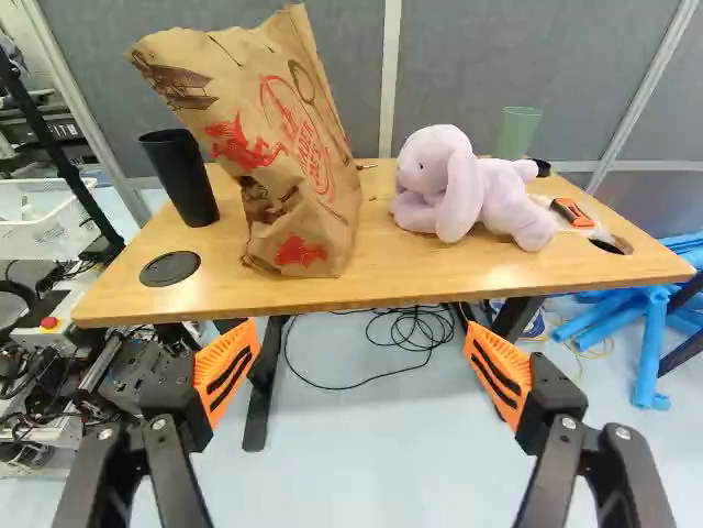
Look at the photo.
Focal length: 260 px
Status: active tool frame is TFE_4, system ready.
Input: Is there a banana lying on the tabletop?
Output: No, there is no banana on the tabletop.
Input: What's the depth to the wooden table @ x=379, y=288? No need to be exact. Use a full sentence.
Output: In camera coordinates, the wooden table @ x=379, y=288 has a depth of 42 centimeters.
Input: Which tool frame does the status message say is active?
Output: The active tool frame is TFE_4.
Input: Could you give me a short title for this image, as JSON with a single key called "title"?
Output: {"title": "Gripper Facing a Table with a Paper Bag and Plush Bunny"}
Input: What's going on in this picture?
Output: Two robotic gripper fingers with orange tips reach toward a wooden table that holds a printed brown paper bag, a plush bunny, a black cup and a green cup.
